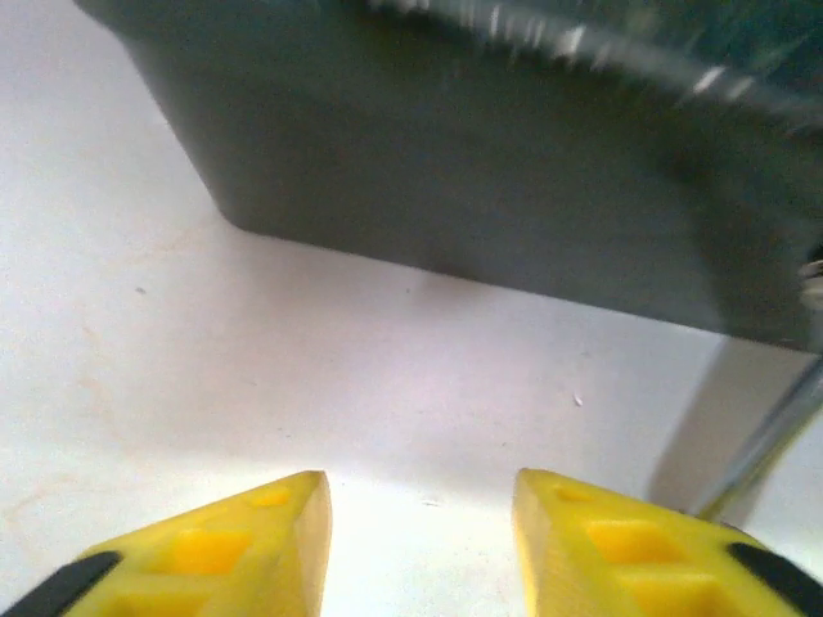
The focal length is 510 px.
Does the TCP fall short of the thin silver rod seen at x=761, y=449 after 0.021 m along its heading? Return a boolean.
True

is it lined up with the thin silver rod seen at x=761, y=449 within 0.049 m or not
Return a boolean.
False

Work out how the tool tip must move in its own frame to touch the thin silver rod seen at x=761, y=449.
0.094 m to the right, 0.023 m down, 0.039 m forward

